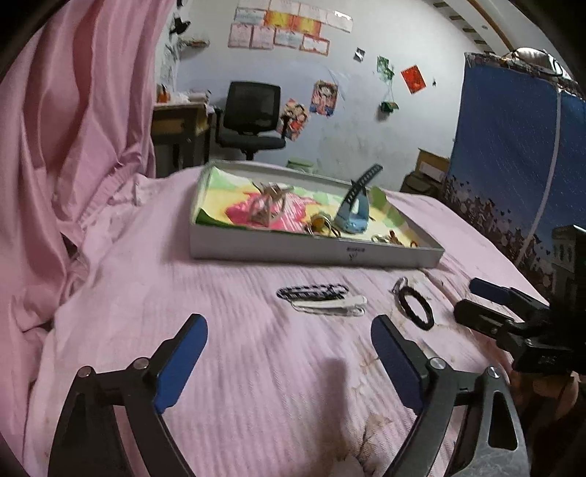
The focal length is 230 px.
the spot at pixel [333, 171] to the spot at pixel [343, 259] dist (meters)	2.29
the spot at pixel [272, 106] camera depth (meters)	1.58
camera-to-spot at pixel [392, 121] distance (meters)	2.04
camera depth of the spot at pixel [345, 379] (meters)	0.11
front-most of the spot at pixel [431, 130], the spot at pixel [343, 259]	spot at pixel [343, 259]
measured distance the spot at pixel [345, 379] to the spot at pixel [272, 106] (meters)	1.98
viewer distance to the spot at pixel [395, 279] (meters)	0.24
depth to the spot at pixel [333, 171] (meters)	2.29
